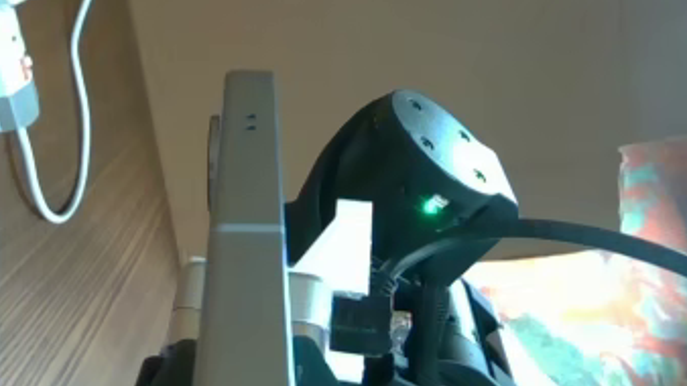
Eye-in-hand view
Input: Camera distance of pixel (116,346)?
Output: Roughly 28.5 inches.
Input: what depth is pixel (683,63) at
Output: Roughly 35.9 inches.
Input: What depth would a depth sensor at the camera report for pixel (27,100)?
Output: Close to 19.9 inches.
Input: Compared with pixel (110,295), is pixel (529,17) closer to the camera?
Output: no
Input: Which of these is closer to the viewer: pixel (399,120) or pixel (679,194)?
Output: Pixel (399,120), I think.
